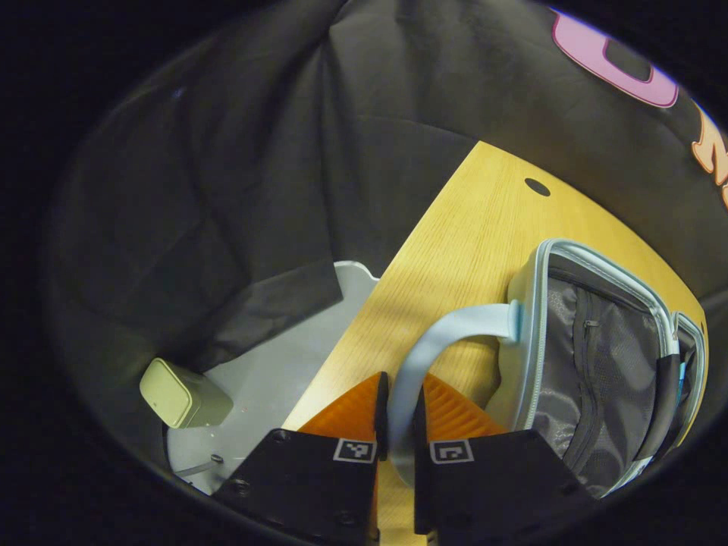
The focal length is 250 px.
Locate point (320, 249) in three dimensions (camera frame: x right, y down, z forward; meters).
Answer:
(-0.151, -0.089, 0.820)

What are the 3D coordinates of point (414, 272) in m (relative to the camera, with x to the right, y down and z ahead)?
(0.042, 0.000, 0.201)

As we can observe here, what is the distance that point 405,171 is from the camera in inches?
22.77

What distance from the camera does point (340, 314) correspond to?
93.0 centimetres

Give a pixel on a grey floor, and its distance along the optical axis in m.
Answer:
[277, 379], 0.778 m

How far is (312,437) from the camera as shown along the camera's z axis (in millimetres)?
66

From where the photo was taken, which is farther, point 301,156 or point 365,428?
point 301,156

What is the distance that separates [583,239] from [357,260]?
2.619 ft

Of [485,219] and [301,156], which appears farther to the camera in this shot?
[301,156]

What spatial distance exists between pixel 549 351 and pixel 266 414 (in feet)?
3.022

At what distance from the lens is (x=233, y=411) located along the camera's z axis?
0.686 m

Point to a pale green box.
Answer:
(181, 393)

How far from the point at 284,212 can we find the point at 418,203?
375 mm

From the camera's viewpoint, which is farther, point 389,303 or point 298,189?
point 298,189

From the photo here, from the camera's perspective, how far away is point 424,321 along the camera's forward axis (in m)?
0.171

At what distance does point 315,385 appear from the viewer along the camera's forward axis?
0.444 feet

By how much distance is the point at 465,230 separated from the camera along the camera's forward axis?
0.242m

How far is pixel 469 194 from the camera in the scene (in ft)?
0.950

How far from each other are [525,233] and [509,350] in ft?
0.679
